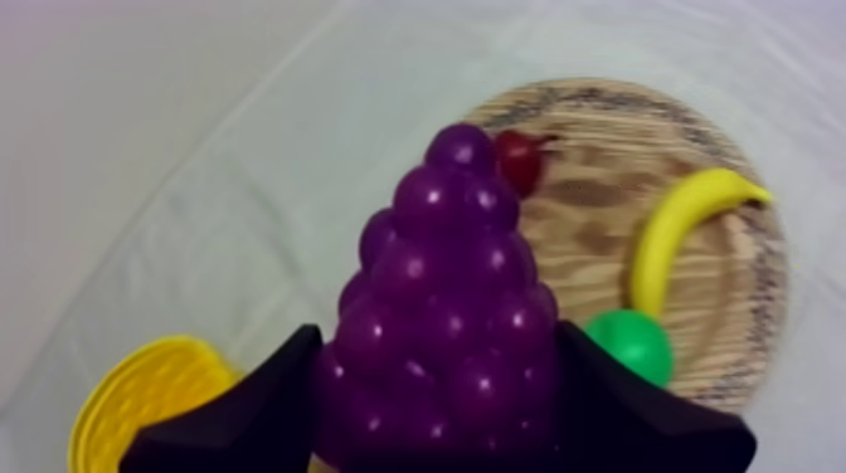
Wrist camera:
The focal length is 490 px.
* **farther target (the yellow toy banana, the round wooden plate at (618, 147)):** round wooden plate
